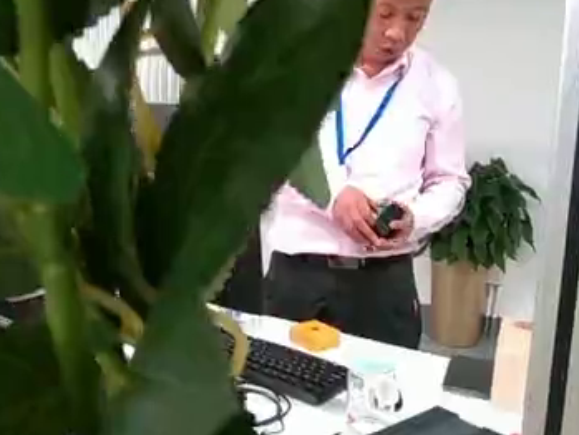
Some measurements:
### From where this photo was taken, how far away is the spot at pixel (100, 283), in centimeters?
8.3cm

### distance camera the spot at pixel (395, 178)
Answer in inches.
58.7in

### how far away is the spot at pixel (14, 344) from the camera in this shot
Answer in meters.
0.080m

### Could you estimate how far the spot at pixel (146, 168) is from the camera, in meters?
0.083m

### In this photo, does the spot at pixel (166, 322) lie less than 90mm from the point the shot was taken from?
Yes

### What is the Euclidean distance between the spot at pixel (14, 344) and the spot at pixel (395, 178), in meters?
1.441m

